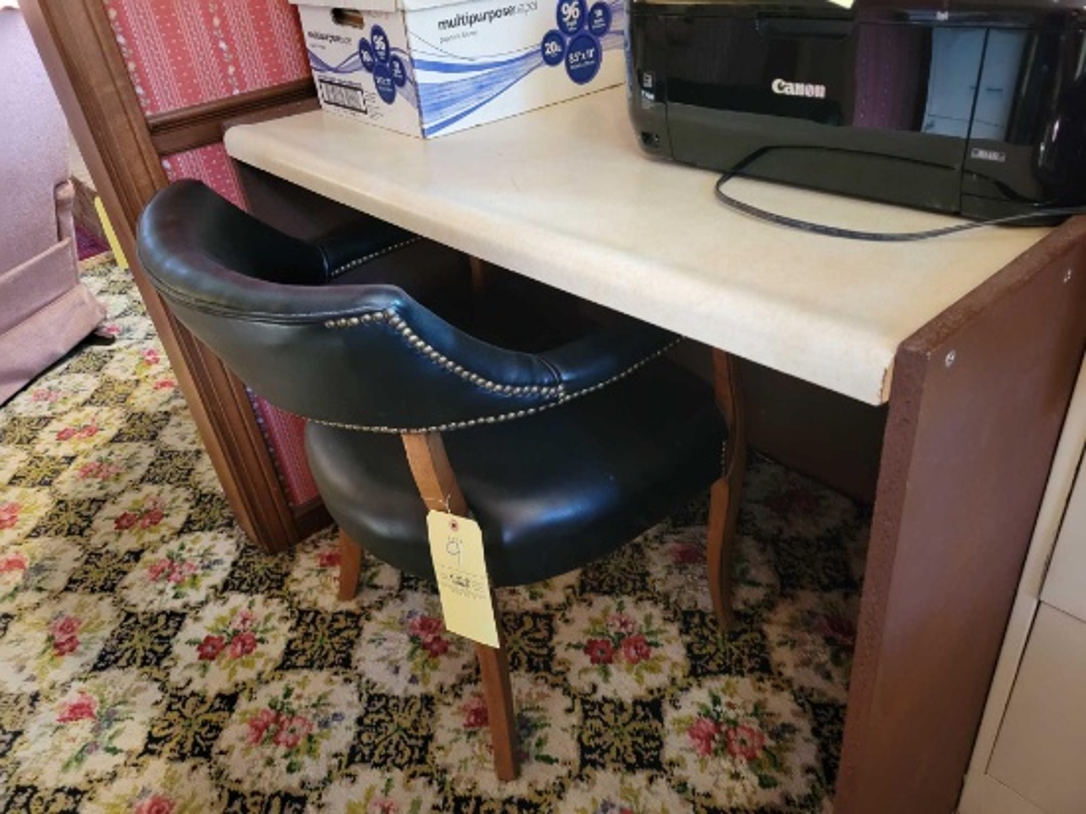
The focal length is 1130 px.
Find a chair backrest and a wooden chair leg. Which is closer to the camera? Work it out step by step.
Chair backrest: at (324, 328), depth ≈ 105.2 cm
Wooden chair leg: at (725, 487), depth ≈ 156.5 cm
Compare the depths: 105.2 < 156.5
Answer: chair backrest
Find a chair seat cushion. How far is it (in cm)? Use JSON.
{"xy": [536, 475], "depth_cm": 133.4}
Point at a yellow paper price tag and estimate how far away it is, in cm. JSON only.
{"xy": [463, 577], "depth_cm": 130.1}
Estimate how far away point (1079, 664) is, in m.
1.201
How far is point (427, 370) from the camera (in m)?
1.106
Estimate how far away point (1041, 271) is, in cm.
98.8
